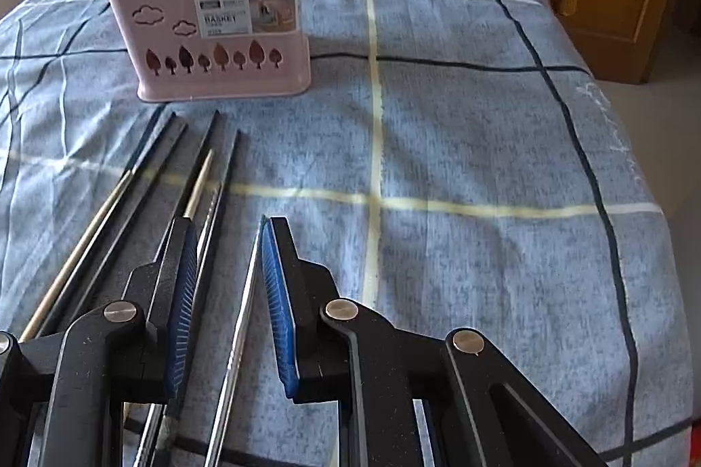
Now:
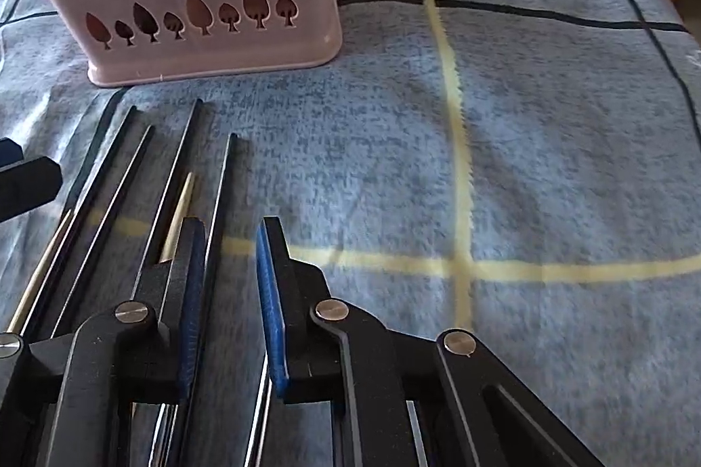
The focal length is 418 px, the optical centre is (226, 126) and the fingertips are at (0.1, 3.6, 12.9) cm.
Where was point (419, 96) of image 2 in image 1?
[355, 111]
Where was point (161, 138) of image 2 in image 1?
[192, 131]
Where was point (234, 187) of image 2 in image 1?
[239, 157]
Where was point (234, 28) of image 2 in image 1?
[242, 68]
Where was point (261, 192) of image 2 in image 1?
[254, 161]
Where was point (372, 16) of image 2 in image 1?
[332, 66]
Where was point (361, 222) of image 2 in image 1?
[313, 175]
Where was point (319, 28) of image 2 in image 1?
[295, 70]
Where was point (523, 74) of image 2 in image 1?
[427, 99]
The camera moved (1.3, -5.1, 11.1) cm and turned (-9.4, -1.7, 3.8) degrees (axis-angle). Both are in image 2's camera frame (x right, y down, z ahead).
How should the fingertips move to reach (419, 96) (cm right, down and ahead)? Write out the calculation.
In image 1: (355, 111)
Lens distortion: large, but it mostly cancels out here
Corrected for the turn = (355, 111) rotated by (9.4, 1.7, -3.8) degrees = (368, 32)
Parallax in y = 32 − 96 = -64 px
Pixels from centre = 32 − 126 = -94 px
Depth = (focal length × move down − pixels from centre × move ahead) ÷ parallax = (418 × (-5.1) − (-94) × 11.1) ÷ (-64) = (-2131.8 − (-1043.4)) ÷ (-64) = -1088.4 ÷ (-64) = 17.0 cm
Right of the camera ≈ 8.5 cm
Down from the camera ≈ -1.3 cm
Offset = (right, down, depth) − fingertips = (8.5, -1.3, 17.0) − (0.1, 3.6, 12.9) = (8.4, -4.9, 4.1) cm
Between the fingers? no
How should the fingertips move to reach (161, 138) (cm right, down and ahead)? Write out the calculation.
In image 1: (192, 131)
Lens distortion: small
Corrected for the turn = (192, 131) rotated by (9.4, 1.7, -3.8) degrees = (202, 64)
Parallax in y = 64 − 138 = -74 px
Pixels from centre = 64 − 126 = -62 px
Depth = (focal length × move down − pixels from centre × move ahead) ÷ parallax = (418 × (-5.1) − (-62) × 11.1) ÷ (-74) = (-2131.8 − (-688.2)) ÷ (-74) = -1443.6 ÷ (-74) = 19.5 cm
Right of the camera = (x − centre x) × depth ÷ focal length = (161 − 226) × 19.5 ÷ 418 = -3.0 cm
Down from the camera = (y − centre y) × depth ÷ focal length = (138 − 126) × 19.5 ÷ 418 = 0.6 cm
Offset = (right, down, depth) − fingertips = (-3.0, 0.6, 19.5) − (0.1, 3.6, 12.9) = (-3.1, -3.0, 6.6) cm
Between the fingers? no
